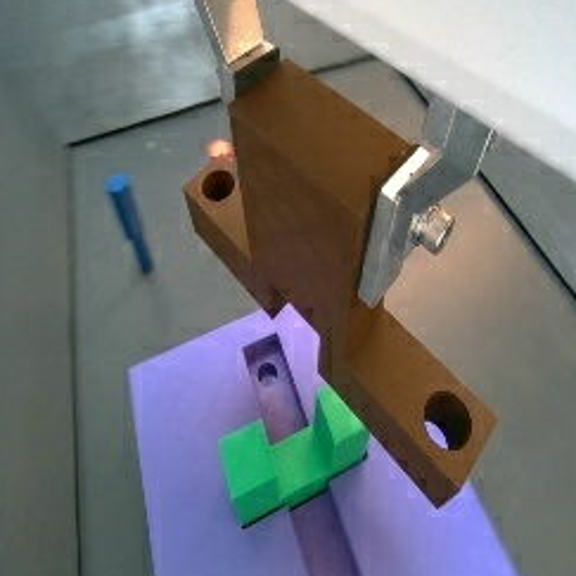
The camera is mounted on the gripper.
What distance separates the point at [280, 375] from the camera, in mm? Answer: About 343 mm.
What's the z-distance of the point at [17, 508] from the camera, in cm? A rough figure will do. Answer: Its depth is about 28 cm.
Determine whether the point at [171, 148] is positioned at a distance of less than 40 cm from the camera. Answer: no
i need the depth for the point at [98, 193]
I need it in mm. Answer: The camera is 510 mm from the point at [98, 193].
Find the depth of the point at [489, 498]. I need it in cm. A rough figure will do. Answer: The point at [489, 498] sits about 32 cm away.
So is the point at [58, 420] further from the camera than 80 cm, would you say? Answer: no
